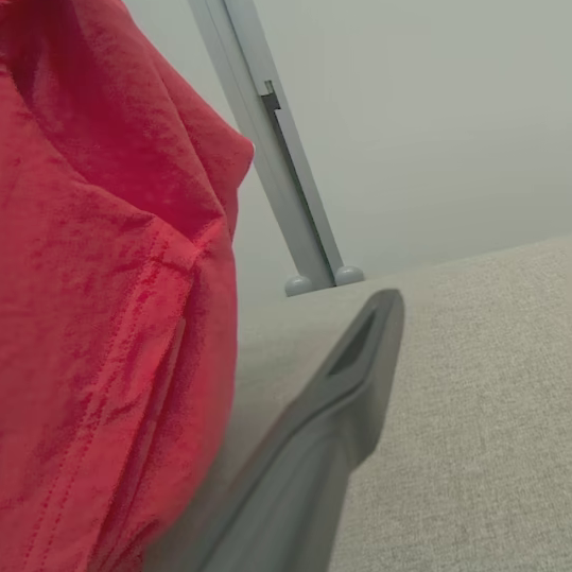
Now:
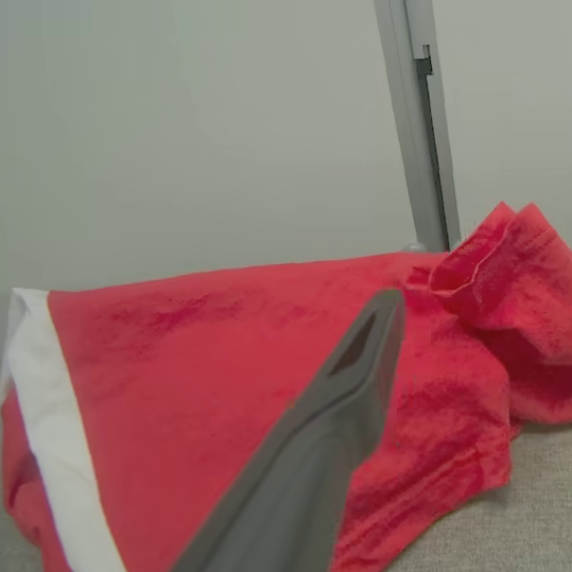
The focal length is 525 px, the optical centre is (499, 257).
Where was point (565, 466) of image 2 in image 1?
[408, 456]
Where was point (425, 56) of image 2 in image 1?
[269, 92]
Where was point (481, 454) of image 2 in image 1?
hidden
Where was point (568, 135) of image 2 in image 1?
[427, 148]
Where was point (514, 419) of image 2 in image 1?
hidden
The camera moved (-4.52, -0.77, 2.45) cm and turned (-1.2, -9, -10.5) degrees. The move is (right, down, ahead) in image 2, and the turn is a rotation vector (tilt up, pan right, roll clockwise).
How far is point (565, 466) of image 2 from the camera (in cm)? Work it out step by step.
Same point in image 1: (408, 456)
Lens distortion: small
With the camera's turn undone = (408, 456) rotated by (1.2, 9, 10.5) degrees = (459, 428)
Disparity in x = 459 − 565 = -106 px
Pixels from centre = 459 − 499 = -40 px
Depth = (focal length × move right − pixels from centre × move ahead) / disparity = (525 × (-4.52) − (-40) × 2.45) / (-106) = (-2373 − (-98)) / (-106) = -2275 / (-106) = 21.5 cm
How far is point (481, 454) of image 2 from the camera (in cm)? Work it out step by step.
Same point in image 1: hidden, so can't triangulate
Estimated depth ≈ 19.8 cm
